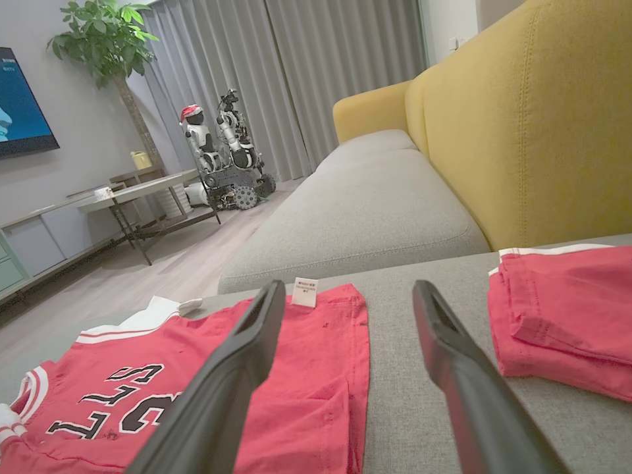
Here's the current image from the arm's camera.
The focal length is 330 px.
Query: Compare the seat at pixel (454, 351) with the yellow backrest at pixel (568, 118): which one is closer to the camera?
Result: The seat
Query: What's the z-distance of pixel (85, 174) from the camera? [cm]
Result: 279.6 centimeters
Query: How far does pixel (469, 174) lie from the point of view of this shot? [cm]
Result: 69.0 centimeters
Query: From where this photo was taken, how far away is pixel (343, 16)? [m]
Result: 3.247 meters
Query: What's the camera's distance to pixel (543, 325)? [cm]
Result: 20.0 centimeters
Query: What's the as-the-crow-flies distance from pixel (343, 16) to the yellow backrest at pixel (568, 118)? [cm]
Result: 343.8 centimeters
